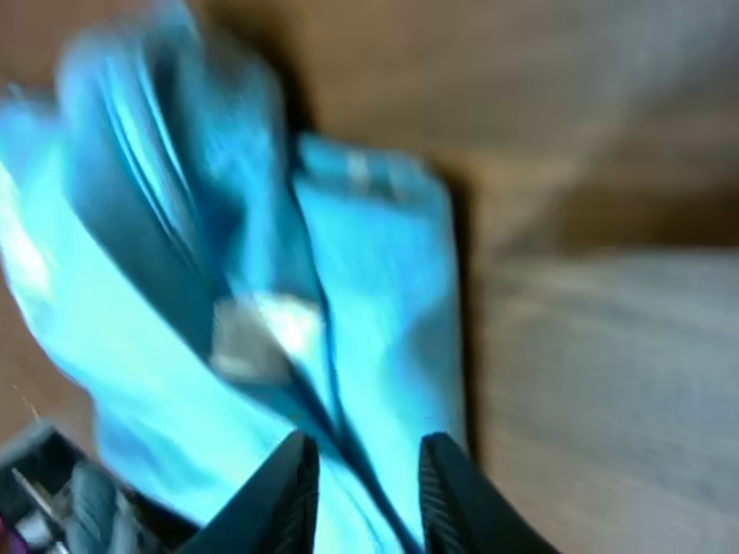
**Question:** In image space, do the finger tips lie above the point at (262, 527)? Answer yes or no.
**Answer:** Yes.

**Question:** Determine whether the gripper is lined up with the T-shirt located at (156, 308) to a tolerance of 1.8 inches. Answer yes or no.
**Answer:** No.

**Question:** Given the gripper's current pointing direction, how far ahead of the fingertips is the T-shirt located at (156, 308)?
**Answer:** 58 millimetres.

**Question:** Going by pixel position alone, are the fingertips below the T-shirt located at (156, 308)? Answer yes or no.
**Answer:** Yes.

